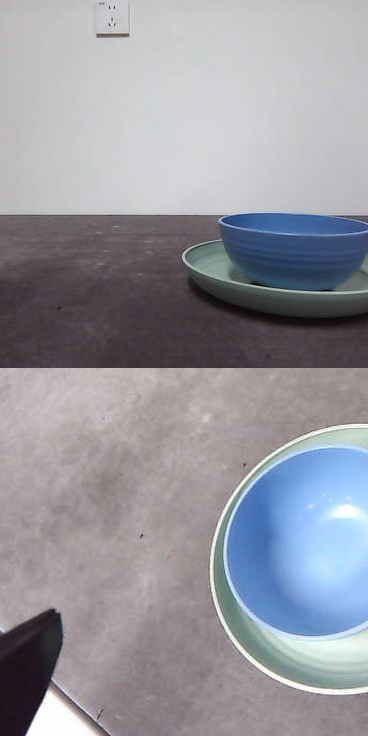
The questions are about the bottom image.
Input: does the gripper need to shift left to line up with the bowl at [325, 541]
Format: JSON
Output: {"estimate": false}
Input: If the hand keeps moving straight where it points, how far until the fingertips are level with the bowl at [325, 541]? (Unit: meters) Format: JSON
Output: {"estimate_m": 0.24}
